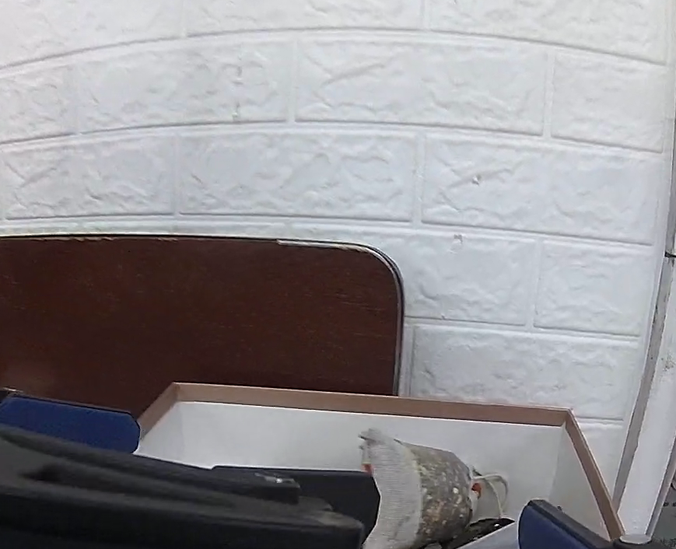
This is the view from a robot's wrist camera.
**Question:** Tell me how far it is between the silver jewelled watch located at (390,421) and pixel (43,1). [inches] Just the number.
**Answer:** No silver jewelled watch visible

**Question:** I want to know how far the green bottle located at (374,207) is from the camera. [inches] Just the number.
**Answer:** Not in view

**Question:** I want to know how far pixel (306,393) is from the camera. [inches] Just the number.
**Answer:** 16.1

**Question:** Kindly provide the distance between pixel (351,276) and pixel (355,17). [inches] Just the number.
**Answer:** 7.9

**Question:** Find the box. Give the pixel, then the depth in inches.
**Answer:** (504,436), 15.4 inches

